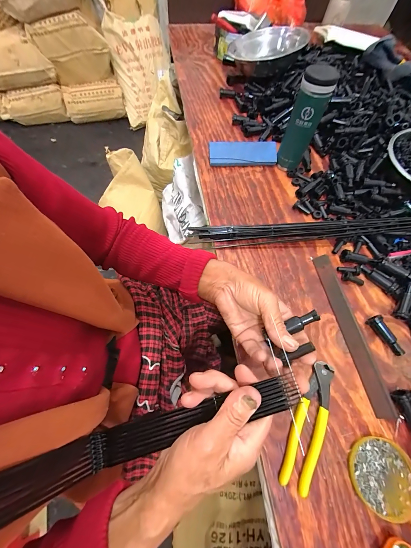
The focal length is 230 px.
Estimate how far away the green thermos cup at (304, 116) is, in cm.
47.0
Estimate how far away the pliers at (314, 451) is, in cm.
31.6
